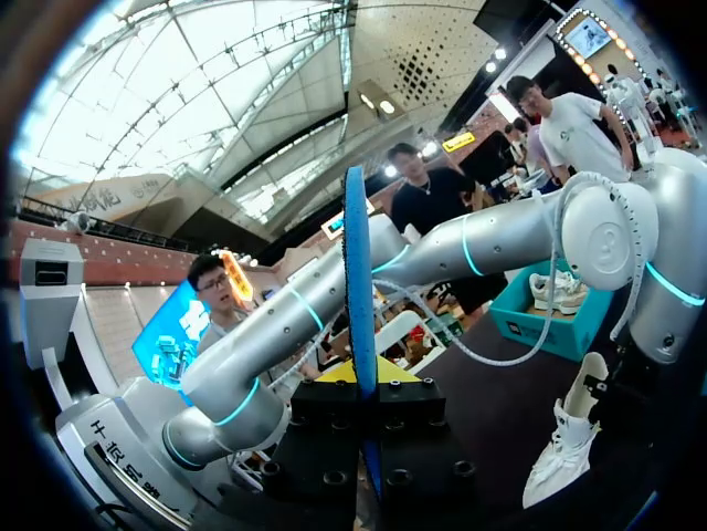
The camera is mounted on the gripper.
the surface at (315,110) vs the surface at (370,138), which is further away surface at (370,138)
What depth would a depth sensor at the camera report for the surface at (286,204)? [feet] 20.8
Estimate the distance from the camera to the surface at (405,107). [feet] 16.9
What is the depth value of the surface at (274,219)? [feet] 21.4
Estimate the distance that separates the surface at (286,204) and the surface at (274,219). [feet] 2.1
